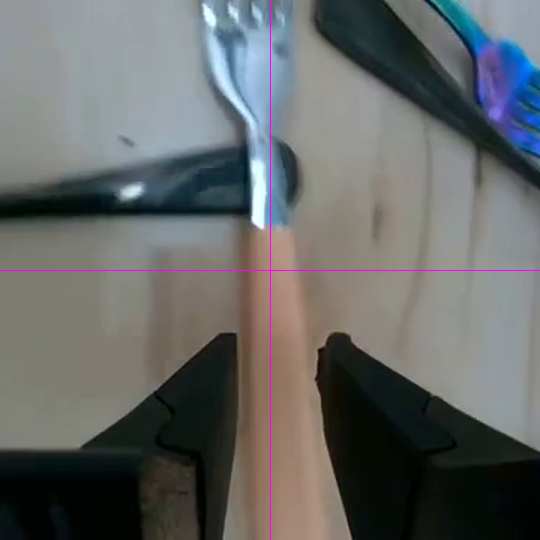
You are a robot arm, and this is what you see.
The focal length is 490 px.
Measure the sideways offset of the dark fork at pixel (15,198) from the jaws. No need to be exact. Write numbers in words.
left: six centimetres
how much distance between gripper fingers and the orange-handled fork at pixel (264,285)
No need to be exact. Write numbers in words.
three centimetres
